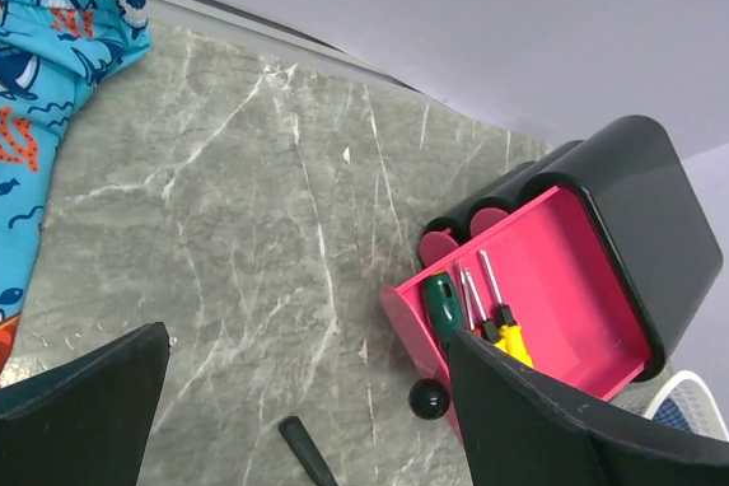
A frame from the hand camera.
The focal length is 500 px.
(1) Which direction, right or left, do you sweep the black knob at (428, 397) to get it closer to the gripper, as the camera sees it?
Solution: Left.
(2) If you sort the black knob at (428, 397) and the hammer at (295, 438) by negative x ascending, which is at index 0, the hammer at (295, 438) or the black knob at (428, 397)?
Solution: The black knob.
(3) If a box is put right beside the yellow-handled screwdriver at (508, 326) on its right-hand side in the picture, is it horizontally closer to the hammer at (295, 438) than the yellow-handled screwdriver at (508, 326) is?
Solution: No.
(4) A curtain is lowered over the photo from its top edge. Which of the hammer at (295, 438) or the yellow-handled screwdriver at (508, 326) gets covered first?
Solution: The yellow-handled screwdriver.
